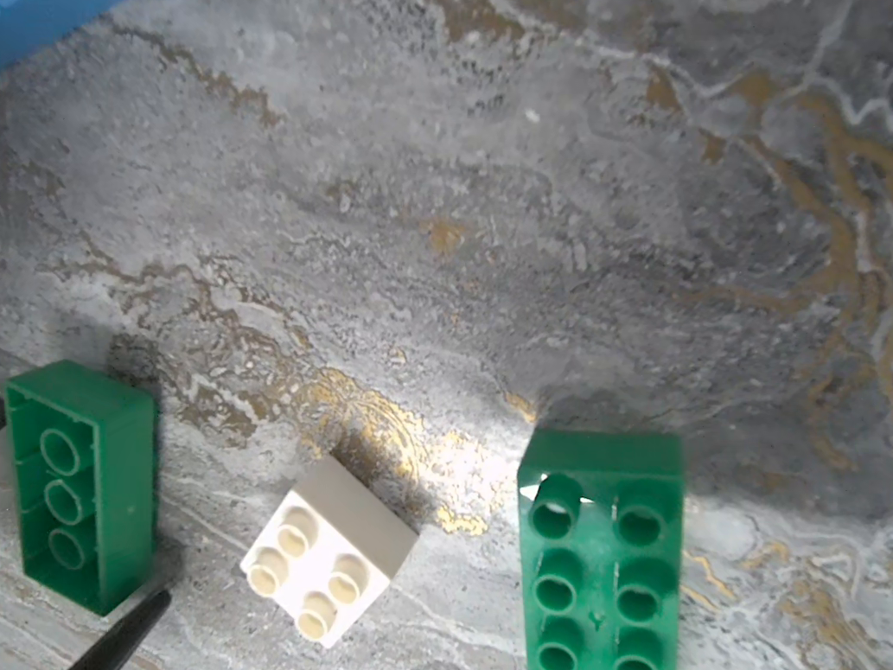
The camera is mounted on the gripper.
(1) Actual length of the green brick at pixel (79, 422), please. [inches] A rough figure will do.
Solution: 3 inches
